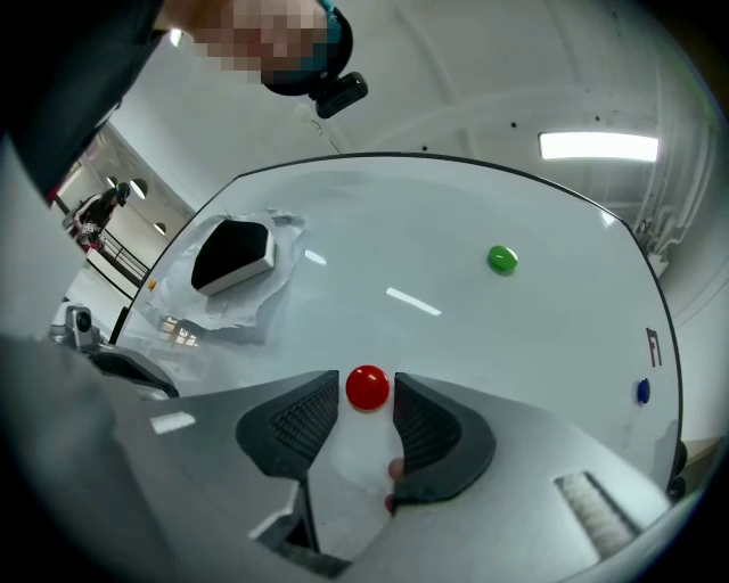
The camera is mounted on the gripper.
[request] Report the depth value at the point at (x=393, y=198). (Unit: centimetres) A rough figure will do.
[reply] 22cm
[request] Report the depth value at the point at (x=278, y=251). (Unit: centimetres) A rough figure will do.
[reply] 19cm
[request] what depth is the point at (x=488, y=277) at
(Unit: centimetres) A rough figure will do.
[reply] 14cm
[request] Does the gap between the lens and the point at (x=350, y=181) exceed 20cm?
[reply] Yep
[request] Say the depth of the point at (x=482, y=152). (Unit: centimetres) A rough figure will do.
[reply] 148cm
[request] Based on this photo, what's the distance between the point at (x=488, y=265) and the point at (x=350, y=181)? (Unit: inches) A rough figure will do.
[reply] 10in
